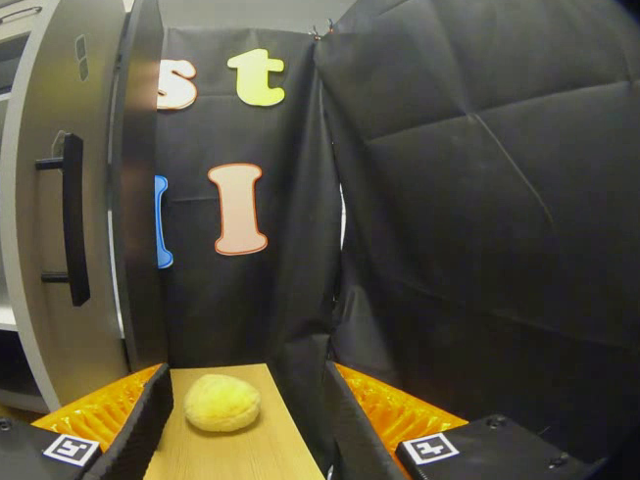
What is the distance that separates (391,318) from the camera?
80.7cm

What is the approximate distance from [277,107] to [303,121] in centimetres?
10.5

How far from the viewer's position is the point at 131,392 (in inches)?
4.01

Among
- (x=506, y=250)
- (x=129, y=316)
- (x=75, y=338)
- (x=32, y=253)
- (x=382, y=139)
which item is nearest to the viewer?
(x=32, y=253)

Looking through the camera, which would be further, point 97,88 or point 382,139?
point 382,139

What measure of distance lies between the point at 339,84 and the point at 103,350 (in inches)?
39.37

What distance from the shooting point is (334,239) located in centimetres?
100.4

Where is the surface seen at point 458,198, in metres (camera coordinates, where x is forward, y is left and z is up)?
(0.583, -0.280, 0.091)

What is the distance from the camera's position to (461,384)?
57.5cm

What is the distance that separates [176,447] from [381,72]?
1.09 metres

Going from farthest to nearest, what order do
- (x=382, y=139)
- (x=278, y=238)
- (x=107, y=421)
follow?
(x=278, y=238), (x=382, y=139), (x=107, y=421)

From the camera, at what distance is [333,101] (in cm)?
95.0

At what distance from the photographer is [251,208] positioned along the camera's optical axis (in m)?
0.94

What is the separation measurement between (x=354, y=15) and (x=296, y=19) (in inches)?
13.67

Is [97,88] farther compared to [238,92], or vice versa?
[238,92]

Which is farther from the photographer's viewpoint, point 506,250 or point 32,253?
point 506,250

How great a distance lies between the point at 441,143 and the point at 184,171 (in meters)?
0.70

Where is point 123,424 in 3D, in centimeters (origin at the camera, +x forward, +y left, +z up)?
(7.6, 6.3, -7.5)

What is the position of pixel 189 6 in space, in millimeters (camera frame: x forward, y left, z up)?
(814, 425, 1037)

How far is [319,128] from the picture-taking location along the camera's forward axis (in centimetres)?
101.6

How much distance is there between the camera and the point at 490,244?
0.53 meters

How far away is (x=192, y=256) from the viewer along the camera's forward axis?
2.816 feet

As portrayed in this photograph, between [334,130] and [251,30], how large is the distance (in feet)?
1.87
